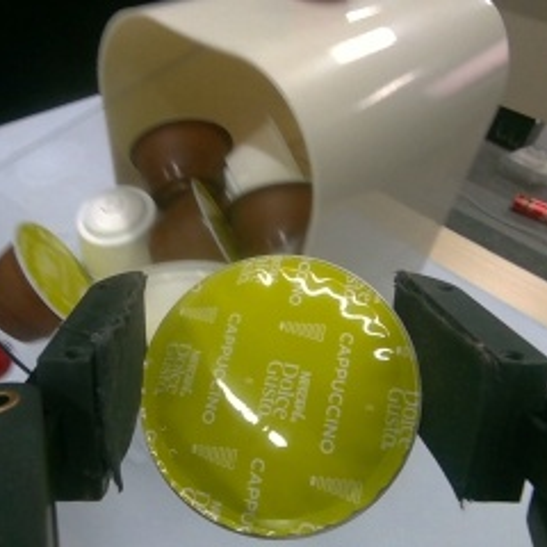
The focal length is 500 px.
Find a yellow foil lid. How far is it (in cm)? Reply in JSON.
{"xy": [281, 386], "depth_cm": 8.7}
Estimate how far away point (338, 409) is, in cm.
8.4
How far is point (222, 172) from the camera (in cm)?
23.9
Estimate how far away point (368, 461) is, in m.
0.082
